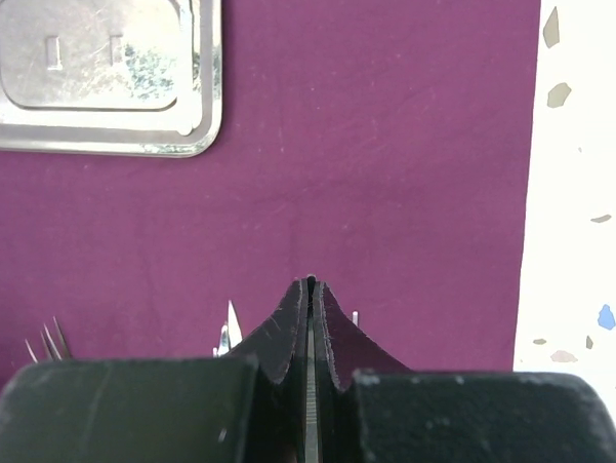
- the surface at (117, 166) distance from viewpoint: 349 millimetres
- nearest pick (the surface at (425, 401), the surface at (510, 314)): the surface at (425, 401)
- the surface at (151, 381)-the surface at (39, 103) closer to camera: the surface at (151, 381)
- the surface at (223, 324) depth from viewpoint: 359 millimetres
